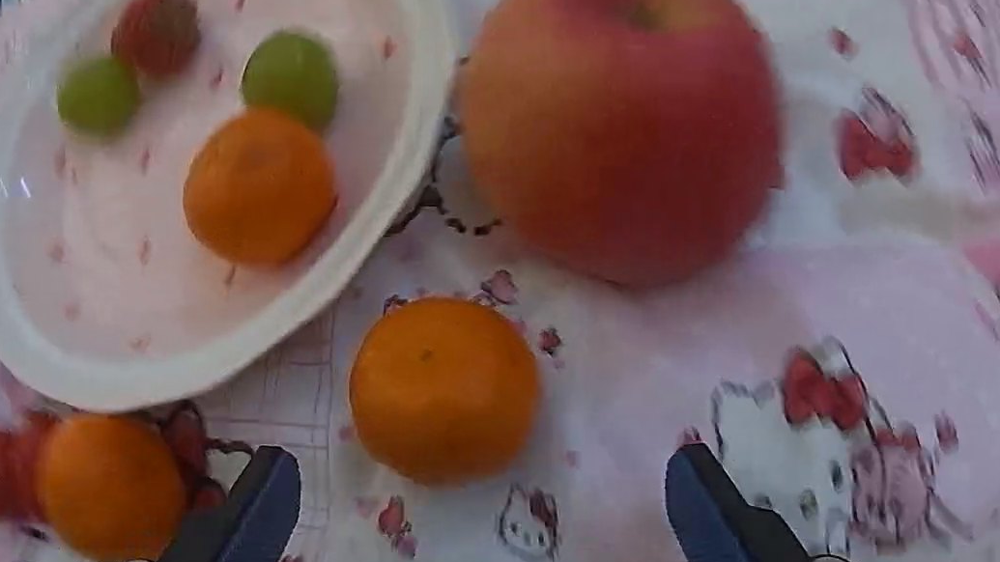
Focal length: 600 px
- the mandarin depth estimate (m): 0.122
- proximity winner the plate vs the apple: apple
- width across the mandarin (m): 0.043
